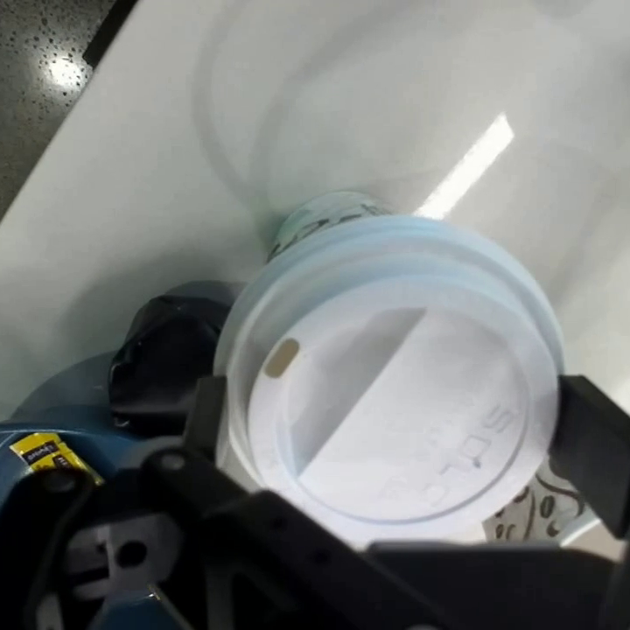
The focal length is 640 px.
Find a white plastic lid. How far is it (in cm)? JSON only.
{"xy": [403, 409], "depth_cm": 15.2}
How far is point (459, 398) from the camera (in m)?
0.151
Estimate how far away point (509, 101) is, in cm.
24.6
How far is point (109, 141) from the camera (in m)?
0.249
